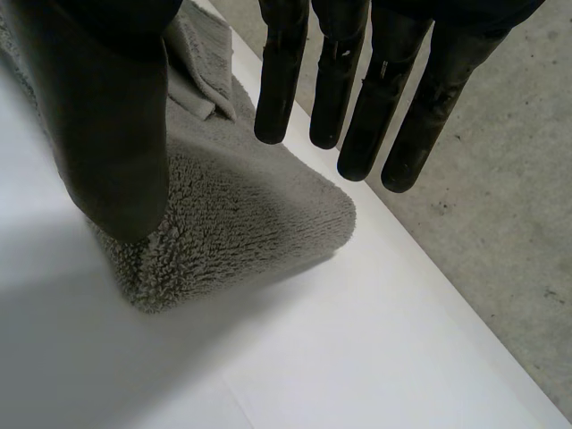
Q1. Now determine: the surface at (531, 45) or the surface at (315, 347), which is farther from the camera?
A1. I'd go with the surface at (531, 45).

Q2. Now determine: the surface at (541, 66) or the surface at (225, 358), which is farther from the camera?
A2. I'd go with the surface at (541, 66).

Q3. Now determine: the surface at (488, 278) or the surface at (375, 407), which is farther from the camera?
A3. I'd go with the surface at (488, 278).

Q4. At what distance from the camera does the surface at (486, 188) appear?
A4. The surface at (486, 188) sits about 57.2 centimetres away.

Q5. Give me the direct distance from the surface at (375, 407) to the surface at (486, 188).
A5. Best guess: 48.2 centimetres.

